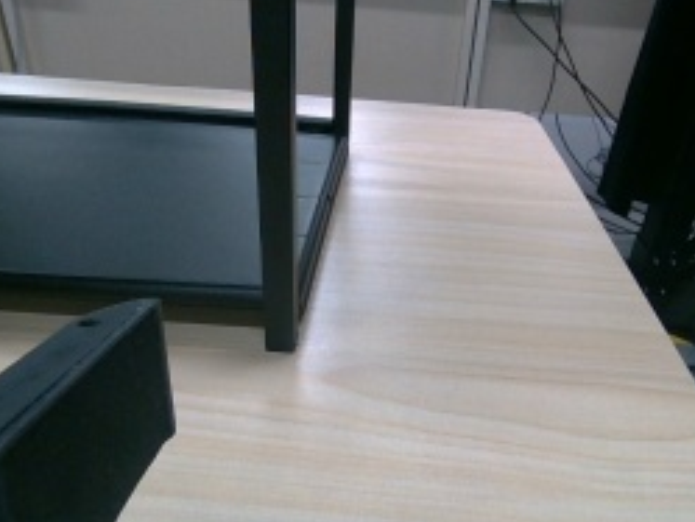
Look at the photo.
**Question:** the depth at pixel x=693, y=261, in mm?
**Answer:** 1186

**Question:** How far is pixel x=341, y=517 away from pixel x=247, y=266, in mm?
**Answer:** 94

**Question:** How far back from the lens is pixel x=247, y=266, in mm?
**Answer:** 194

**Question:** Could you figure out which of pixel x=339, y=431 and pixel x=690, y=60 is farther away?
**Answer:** pixel x=690, y=60

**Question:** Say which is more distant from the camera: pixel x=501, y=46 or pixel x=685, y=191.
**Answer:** pixel x=501, y=46

